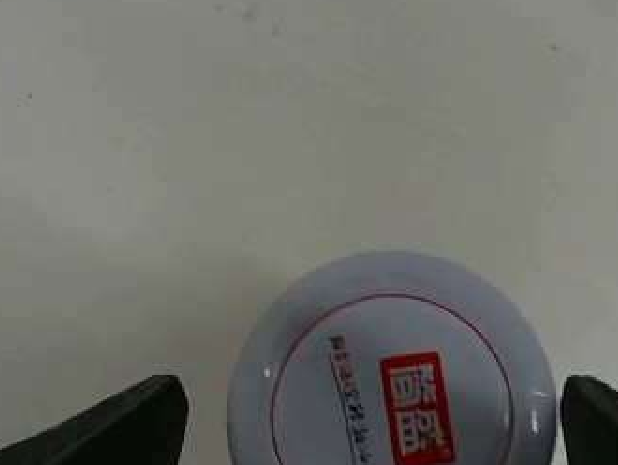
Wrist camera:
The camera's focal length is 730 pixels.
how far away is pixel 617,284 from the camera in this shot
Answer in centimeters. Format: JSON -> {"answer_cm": 23}
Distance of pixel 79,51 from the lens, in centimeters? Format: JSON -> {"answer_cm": 26}
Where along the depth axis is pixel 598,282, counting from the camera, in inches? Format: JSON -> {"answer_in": 9}
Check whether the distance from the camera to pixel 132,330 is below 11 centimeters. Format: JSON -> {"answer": false}
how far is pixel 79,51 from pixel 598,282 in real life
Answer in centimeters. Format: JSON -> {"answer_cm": 19}
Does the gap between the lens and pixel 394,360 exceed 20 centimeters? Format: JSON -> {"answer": false}
